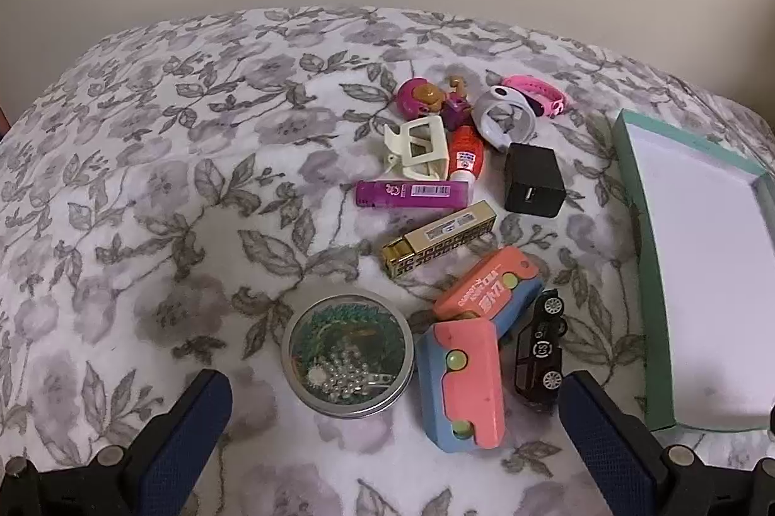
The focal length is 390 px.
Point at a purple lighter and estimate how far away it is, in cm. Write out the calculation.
Pixel: (381, 192)
Opposite edges: (355, 194), (468, 195)
Apparent span = sqrt((468 - 355)^2 + (195 - 194)^2) = 113 px
Actual span ≈ 8.0 cm
Distance from the camera = focal length * actual span / apparent span = 390 * 8.0 / 113 = 27.6 cm
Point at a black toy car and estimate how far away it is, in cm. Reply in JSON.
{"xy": [539, 343], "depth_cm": 19.8}
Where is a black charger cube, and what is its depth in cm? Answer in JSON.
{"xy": [536, 189], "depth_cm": 25.7}
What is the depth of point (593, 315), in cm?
23.5
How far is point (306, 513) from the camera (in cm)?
17.4
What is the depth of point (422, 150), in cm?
28.2
